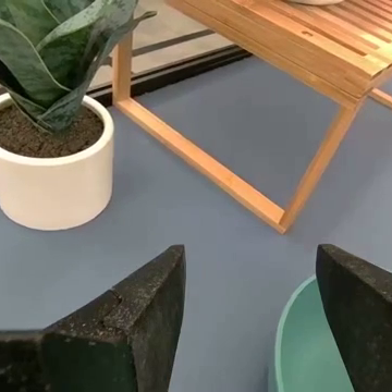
(1) depth from camera for the green bowl at (x=304, y=338)
I need it in inches. Answer in a sentence.
Solution: I'd say 9 inches.
(2) I need the actual distance from point (x=284, y=268) to the green bowl at (x=304, y=338), not the on-screen one. I need it in inches. Tell me briefly.
Solution: roughly 3 inches
(3) Need depth of point (x=111, y=192) from the camera. I need it in inches. Tell me briefly.
Solution: Estimated at 13 inches.
(4) How far from the camera would you say point (x=259, y=159) is in inches? Tell me briefly.
Solution: About 16 inches from the camera.
(5) How far off is point (x=186, y=195) from whoever took this picture in inches? Tell me briefly.
Solution: 14 inches, roughly.
(6) What's the range from the camera to point (x=356, y=200) in inches? Tell me briefly.
Solution: 15 inches or so.
(7) Is point (x=341, y=214) farther from the camera than point (x=284, y=268), or is it the other way around? Answer in a sentence.
Solution: Point (x=341, y=214) is farther.
(8) What's the depth to point (x=292, y=170) in inches? Tell me briefly.
Solution: Approximately 16 inches.
